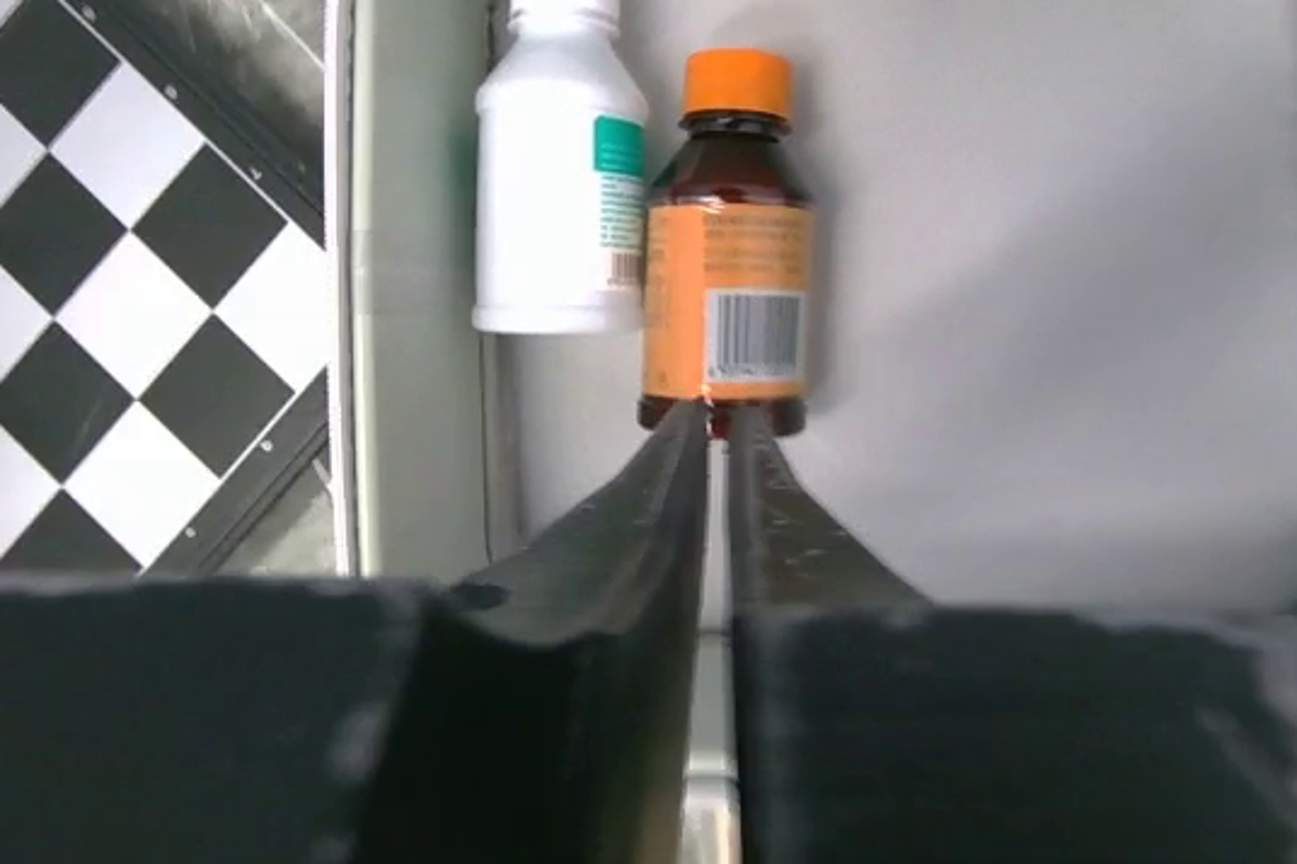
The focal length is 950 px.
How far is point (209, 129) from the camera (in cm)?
27.4
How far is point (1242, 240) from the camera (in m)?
0.27
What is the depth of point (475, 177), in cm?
26.2
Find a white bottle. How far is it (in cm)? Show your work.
Position in the image: (562, 110)
Endpoints: (479, 139), (641, 142)
Size in pixels = sqrt((641 - 479)^2 + (142 - 139)^2) = 162 px
Real size ≈ 4.1 cm
Depth = focal length * real size / size in pixels = 950 * 4.1 / 162 = 24.0 cm
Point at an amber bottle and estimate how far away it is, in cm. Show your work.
Position in the image: (729, 206)
Endpoints: (649, 239), (809, 246)
Size in pixels = sqrt((809 - 649)^2 + (246 - 239)^2) = 160 px
Real size ≈ 4.0 cm
Depth = focal length * real size / size in pixels = 950 * 4.0 / 160 = 23.8 cm
